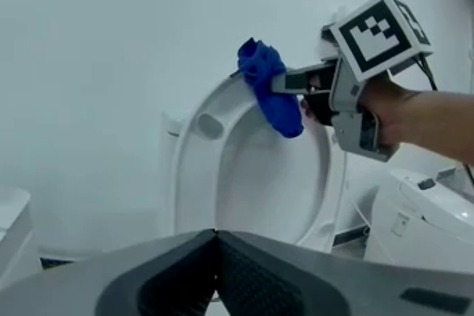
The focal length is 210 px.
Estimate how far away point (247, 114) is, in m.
0.315
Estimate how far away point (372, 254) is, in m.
0.840
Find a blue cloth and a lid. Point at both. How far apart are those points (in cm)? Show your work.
Blue cloth: pixel (261, 63), depth ≈ 28.5 cm
Lid: pixel (243, 176), depth ≈ 32.3 cm
Gap across the image ≈ 17.0 cm
Depth gap = 32.3 − 28.5 = 3.8 cm
Straight-line distance = √(gap across the image² + depth gap²) = √(17.0² + 3.8²) = 17.4 cm
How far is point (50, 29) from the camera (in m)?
0.507
